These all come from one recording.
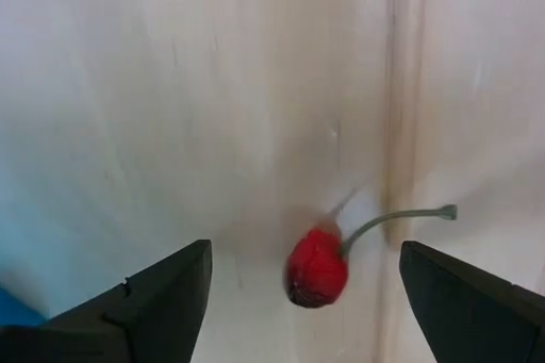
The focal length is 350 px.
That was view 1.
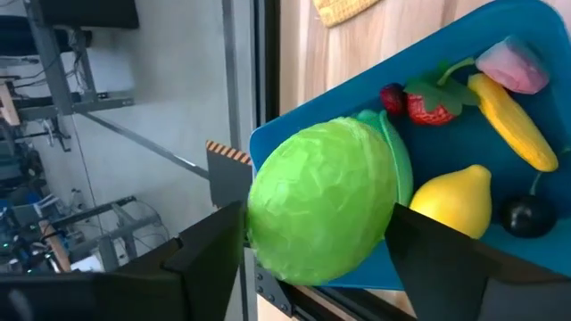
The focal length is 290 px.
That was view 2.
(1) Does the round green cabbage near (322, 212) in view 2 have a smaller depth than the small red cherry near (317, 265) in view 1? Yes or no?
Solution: yes
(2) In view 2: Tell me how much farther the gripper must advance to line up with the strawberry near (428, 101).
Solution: around 7.0 cm
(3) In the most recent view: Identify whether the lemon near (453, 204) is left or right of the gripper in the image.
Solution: right
